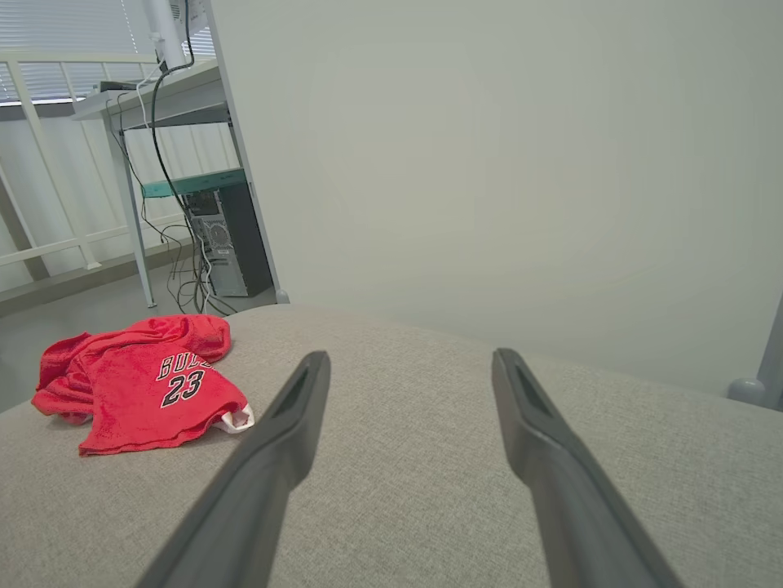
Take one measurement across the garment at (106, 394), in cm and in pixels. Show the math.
True size ~ 15.1 cm
Endpoints: (38, 410), (216, 370)
Size in pixels = sqrt((216 - 38)**2 + (410 - 370)**2) = 182 px
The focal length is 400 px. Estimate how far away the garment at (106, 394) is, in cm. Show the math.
Depth = focal length * true size / size in pixels = 400 * 15.1 / 182 = 33.2 cm
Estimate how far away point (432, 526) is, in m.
0.207
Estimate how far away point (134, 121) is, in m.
1.207
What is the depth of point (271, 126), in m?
0.845
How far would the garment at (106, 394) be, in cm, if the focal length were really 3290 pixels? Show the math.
Depth = focal length * true size / size in pixels = 3290 * 15.1 / 182 = 273.0 cm
